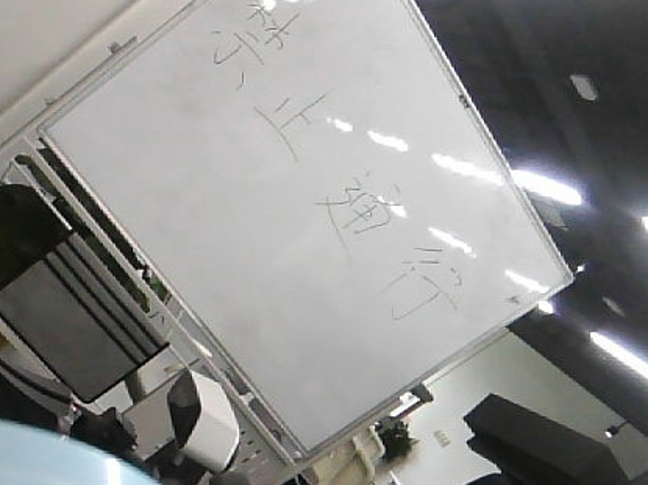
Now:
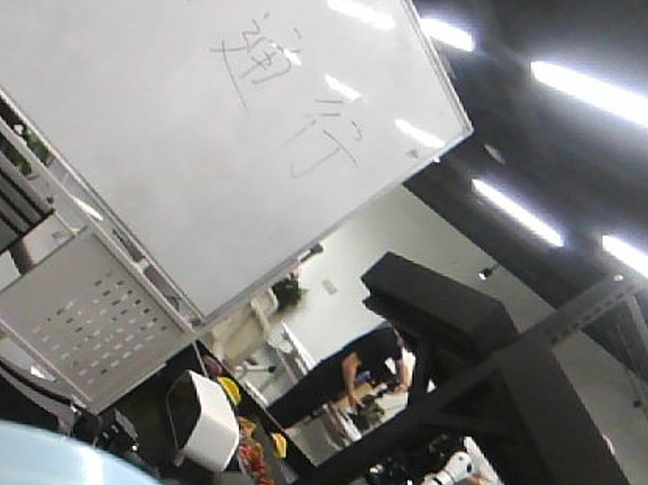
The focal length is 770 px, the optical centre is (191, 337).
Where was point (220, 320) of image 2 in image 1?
[323, 456]
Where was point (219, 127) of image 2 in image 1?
[324, 271]
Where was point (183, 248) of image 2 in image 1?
[287, 383]
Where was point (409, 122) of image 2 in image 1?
[509, 269]
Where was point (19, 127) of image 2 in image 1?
[142, 270]
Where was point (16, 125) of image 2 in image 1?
[140, 269]
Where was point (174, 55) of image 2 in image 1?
[283, 208]
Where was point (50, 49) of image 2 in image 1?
[174, 203]
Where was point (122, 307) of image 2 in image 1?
hidden
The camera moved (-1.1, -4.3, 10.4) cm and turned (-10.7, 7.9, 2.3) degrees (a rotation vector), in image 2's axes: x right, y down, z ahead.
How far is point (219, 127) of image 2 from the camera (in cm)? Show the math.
Match in image 1: (324, 271)
Lens distortion: small
Corrected for the turn = (324, 271) rotated by (10.7, -7.9, -2.3) degrees = (213, 121)
Parallax in x = 213 − 219 = -6 px, too small to triangulate
Depth by eye ≈ 191.3 cm
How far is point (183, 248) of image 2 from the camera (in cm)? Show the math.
Match in image 1: (287, 383)
Lens distortion: small
Corrected for the turn = (287, 383) rotated by (10.7, -7.9, -2.3) degrees = (179, 237)
Parallax in y = 237 − 248 = -11 px
Pixels from centre = 237 − 337 = -100 px
Depth = (focal length × move down − pixels from centre × move ahead) / parallax = (770 × (-4.3) − (-100) × 10.4) / (-11) = (-3311 − (-1040)) / (-11) = -2271 / (-11) = 206.5 cm
